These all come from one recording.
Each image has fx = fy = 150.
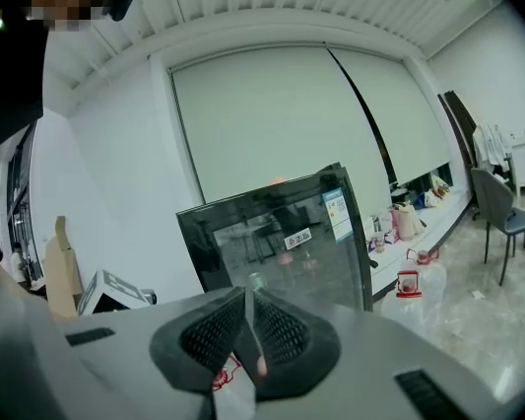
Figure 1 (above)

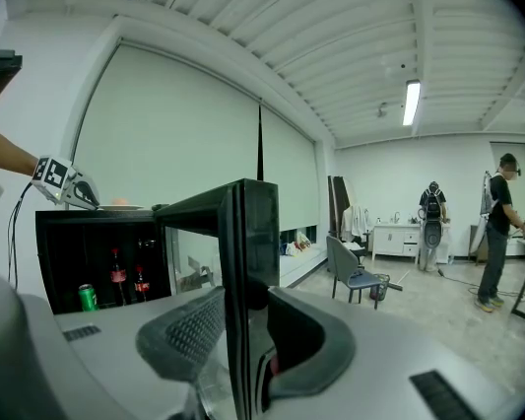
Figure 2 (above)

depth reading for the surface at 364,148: 127.0 in
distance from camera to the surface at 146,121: 33.1 in
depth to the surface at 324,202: 120.5 in
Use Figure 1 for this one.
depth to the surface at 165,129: 31.9 in
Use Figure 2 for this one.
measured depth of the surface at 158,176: 37.1 in
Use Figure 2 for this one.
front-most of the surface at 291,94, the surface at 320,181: the surface at 291,94
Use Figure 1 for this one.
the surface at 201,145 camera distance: 40.2 in
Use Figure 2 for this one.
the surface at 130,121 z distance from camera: 29.4 in
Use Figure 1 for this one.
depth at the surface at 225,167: 41.2 in
